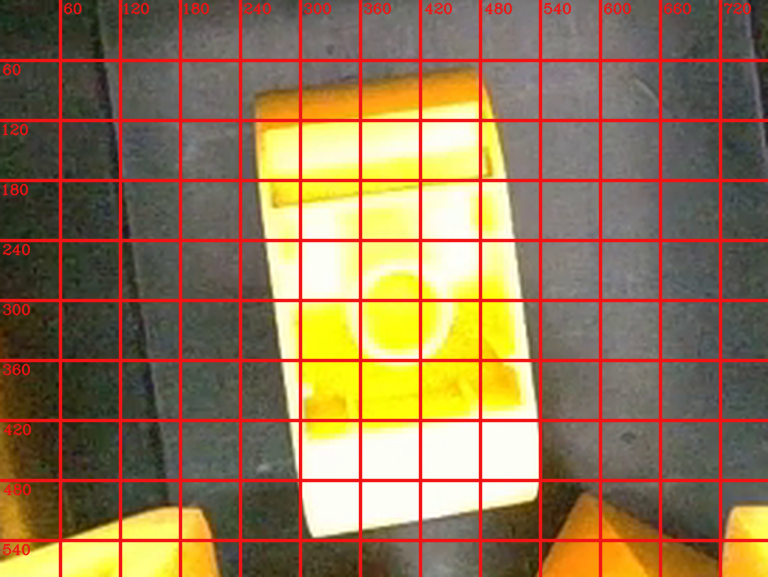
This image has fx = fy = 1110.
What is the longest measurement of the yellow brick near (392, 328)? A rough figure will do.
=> 58 mm
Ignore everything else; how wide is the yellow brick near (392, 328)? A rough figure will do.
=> 32 mm
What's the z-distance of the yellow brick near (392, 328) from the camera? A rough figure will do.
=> 144 mm
